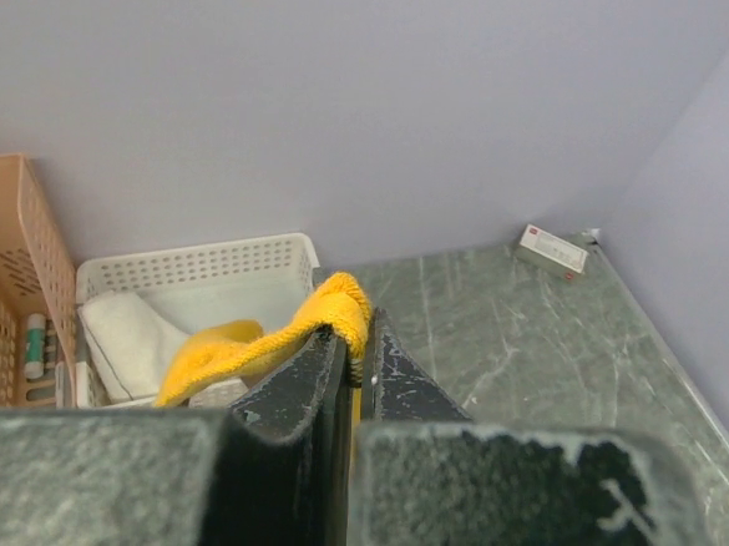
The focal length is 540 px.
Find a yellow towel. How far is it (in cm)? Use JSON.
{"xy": [339, 309], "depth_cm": 12.9}
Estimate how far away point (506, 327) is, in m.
0.829
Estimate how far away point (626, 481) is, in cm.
3.2
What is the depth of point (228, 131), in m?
0.594
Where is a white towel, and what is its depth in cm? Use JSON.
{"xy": [133, 340], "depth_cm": 61.0}
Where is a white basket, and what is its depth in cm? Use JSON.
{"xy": [211, 284], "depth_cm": 77.0}
